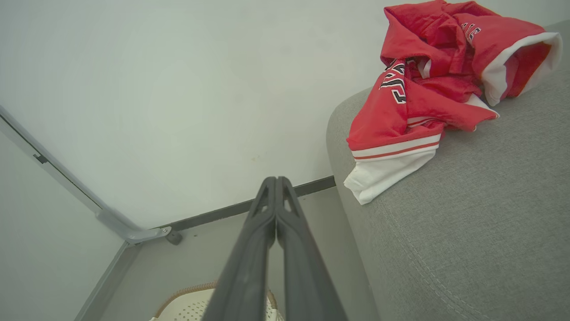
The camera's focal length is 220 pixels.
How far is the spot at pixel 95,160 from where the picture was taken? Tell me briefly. In camera coordinates, the spot at pixel 95,160 has a depth of 72.7 cm.
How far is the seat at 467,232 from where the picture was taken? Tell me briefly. In camera coordinates, the seat at 467,232 has a depth of 20.0 cm.
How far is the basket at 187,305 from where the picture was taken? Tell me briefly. In camera coordinates, the basket at 187,305 has a depth of 51.8 cm.
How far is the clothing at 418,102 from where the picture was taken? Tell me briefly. In camera coordinates, the clothing at 418,102 has a depth of 26.0 cm.
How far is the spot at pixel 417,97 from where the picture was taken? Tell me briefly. In camera coordinates, the spot at pixel 417,97 has a depth of 26.2 cm.
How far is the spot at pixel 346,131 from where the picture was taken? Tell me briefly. In camera coordinates, the spot at pixel 346,131 has a depth of 44.0 cm.
